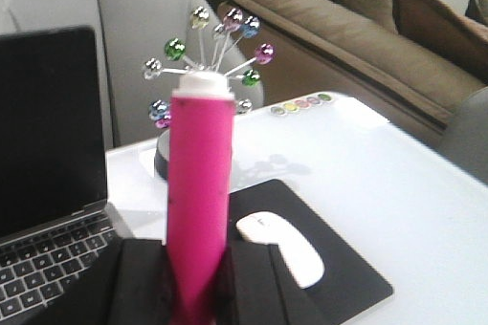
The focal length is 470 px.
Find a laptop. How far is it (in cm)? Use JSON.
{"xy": [0, 213], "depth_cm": 48.9}
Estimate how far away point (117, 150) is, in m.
0.65
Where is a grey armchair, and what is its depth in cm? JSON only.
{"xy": [137, 8], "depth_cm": 78.3}
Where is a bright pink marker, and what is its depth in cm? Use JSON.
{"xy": [203, 108], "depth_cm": 9.8}
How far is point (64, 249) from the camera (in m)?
0.50
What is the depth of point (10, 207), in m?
0.49
